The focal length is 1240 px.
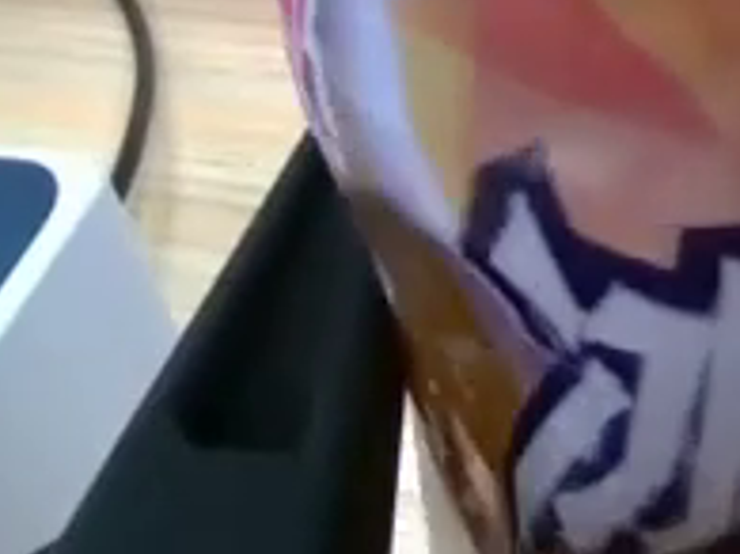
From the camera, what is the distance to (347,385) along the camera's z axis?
0.089 m

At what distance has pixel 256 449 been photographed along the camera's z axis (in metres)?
0.089

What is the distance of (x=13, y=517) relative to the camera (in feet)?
0.583

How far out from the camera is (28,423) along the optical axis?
0.589 ft

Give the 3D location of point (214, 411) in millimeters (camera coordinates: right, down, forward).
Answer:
(-10, 9, 90)

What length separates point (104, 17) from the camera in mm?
389

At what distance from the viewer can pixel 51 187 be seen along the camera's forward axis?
0.634ft

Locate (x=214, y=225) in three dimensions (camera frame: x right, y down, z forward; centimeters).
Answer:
(-3.5, -1.3, 30.0)

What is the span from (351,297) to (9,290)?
9.7 cm

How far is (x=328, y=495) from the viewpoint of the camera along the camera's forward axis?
0.082 m

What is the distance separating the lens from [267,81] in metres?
0.343

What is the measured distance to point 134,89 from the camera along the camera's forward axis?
353 millimetres

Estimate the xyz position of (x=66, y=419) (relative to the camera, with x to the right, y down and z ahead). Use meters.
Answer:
(-0.041, 0.019, 0.185)
